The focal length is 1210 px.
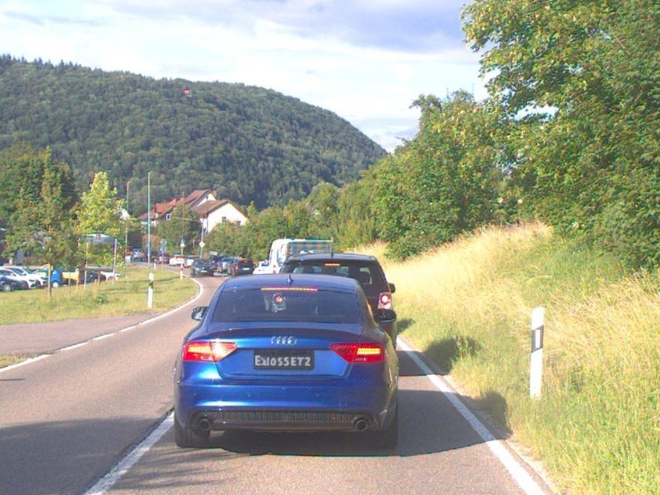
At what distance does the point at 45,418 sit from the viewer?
38.4 feet

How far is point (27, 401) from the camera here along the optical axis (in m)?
13.1

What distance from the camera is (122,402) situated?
13022 mm

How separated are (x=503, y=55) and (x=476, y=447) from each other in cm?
1792

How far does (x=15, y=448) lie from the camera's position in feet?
32.1

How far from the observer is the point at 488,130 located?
29.2 metres

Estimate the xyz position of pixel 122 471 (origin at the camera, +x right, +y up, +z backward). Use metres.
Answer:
(-1.52, -1.56, -8.96)

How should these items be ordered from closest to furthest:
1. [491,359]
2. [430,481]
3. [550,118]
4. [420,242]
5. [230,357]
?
[430,481]
[230,357]
[491,359]
[550,118]
[420,242]

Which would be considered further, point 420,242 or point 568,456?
point 420,242

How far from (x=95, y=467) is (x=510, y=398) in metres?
4.93

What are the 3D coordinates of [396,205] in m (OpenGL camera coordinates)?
(3.72, 2.23, -67.52)

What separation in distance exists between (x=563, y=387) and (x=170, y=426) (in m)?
4.38

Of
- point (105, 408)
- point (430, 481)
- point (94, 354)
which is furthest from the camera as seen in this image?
point (94, 354)

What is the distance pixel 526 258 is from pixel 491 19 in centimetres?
1414

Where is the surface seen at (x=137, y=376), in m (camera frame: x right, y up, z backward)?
(-2.50, -1.61, -15.96)

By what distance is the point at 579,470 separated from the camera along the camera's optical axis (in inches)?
334

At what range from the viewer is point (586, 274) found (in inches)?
1001

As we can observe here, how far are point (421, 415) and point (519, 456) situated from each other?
261 cm

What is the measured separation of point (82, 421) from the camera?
11554mm

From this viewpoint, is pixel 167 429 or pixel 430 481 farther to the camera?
pixel 167 429

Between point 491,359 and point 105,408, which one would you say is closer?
point 105,408

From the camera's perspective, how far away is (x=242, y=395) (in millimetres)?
9055

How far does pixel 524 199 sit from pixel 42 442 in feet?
74.9
